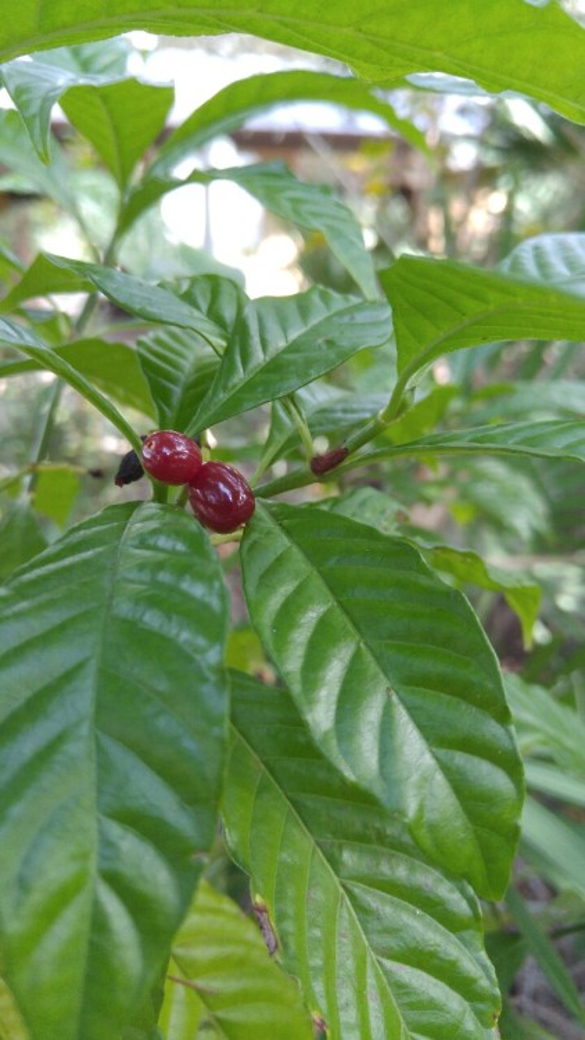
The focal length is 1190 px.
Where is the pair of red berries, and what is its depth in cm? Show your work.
Pixel: (201, 480)
Endpoints: (147, 437), (248, 519)
Span in pixels = √((248 - 147)² + (519 - 437)²) = 130 px
True span ≈ 1.4 cm
Depth = focal length × true span / span in pixels = 1190 × 1.4 / 130 = 12.8 cm
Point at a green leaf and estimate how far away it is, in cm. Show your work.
Pixel: (390, 681)
Endpoints: (279, 506), (506, 881)
Span in pixels = √((506 - 279)² + (881 - 506)²) = 438 px
True span ≈ 4.3 cm
Depth = focal length × true span / span in pixels = 1190 × 4.3 / 438 = 11.7 cm
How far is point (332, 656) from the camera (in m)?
0.118
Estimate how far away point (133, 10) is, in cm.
11.4
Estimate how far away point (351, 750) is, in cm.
11.3
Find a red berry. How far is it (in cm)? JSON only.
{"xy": [221, 497], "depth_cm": 12.9}
